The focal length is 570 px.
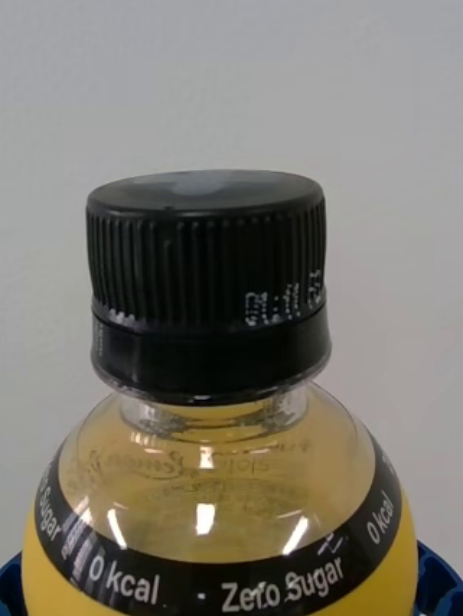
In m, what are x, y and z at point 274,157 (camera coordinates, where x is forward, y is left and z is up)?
(0.207, -0.015, 0.054)

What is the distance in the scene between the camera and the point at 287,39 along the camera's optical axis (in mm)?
203

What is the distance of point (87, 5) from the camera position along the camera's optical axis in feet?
0.686

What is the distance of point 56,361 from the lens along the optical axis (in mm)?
228

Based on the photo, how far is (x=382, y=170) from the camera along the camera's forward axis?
204mm

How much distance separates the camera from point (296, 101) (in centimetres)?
20.4

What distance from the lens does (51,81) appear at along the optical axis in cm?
21.2

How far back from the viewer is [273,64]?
0.667ft

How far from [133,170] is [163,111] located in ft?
0.078

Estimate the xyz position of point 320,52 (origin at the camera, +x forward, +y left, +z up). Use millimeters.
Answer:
(202, -31, 89)

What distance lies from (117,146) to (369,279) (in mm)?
105

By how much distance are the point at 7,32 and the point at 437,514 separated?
25.0 centimetres

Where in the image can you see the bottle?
(219,570)

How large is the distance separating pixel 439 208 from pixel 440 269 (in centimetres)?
2.1

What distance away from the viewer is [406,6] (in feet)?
0.654
